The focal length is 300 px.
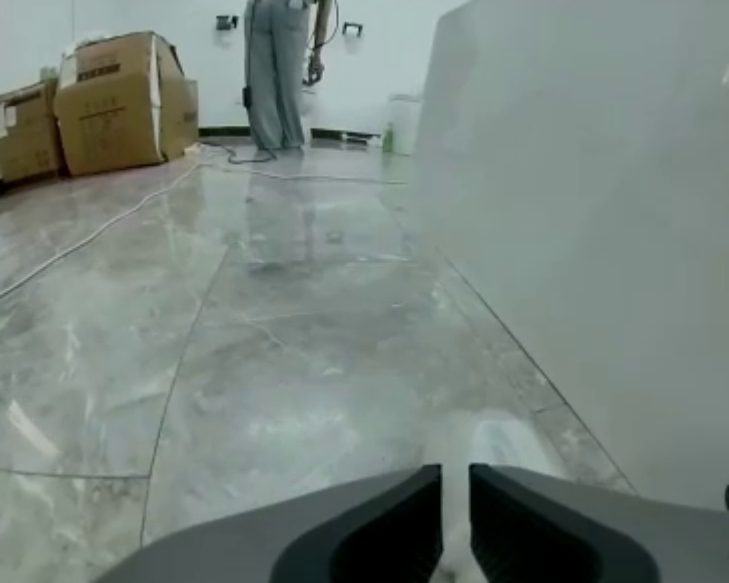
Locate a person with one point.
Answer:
[279, 53]

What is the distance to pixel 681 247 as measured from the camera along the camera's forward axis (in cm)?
17.0

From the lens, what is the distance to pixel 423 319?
445 millimetres

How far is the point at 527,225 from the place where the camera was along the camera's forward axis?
1.265 feet

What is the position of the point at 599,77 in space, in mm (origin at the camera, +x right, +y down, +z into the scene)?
(247, -260, 241)

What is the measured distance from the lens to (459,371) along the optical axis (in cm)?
35.3

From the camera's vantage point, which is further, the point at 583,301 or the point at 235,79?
the point at 235,79

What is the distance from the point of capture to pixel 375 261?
1.995 ft

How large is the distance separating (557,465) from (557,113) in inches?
17.00

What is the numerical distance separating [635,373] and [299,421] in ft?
1.14

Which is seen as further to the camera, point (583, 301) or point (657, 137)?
point (583, 301)

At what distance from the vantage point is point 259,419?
0.953ft

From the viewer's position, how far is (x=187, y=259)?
58.0 centimetres

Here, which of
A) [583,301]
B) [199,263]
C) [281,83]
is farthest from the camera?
[281,83]

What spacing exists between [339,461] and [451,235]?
1.679ft

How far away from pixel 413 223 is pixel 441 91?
0.35m

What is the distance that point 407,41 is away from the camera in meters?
2.44

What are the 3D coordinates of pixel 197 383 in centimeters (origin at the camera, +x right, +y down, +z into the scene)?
(-19.0, 9.7, 32.6)
